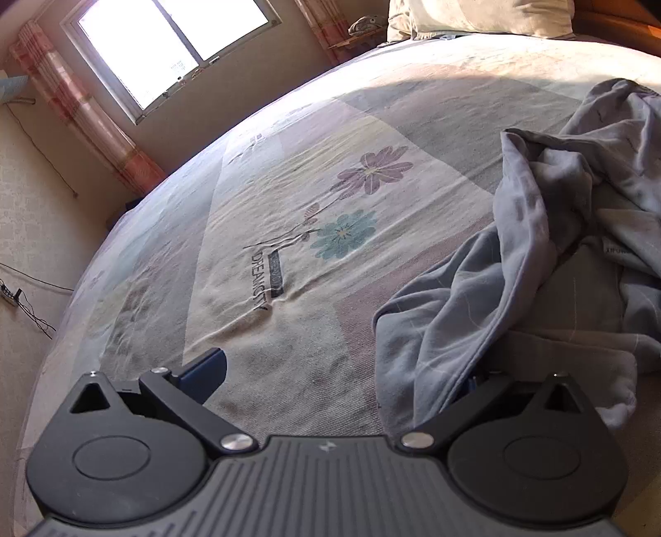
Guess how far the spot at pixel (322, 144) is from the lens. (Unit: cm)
Roughly 49.7cm.
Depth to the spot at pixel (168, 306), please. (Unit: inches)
Around 15.4in.
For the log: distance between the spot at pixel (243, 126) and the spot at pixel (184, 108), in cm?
I get 131.6cm.
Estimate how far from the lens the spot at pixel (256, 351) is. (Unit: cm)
That's 25.5cm.
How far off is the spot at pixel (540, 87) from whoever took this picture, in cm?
Looks like 31.1cm.
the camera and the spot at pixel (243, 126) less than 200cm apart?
Yes
